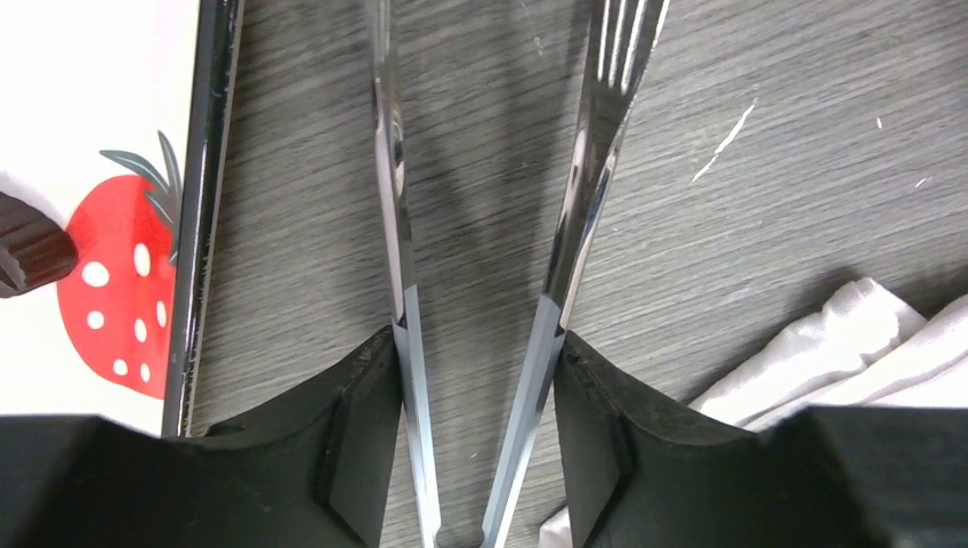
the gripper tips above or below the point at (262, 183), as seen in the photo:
below
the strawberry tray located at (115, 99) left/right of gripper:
left
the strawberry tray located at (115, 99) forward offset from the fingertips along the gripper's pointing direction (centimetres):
2.0
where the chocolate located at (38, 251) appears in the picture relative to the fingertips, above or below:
above
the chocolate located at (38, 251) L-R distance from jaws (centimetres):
left: 10.7
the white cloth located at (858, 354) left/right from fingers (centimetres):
right: 11.7
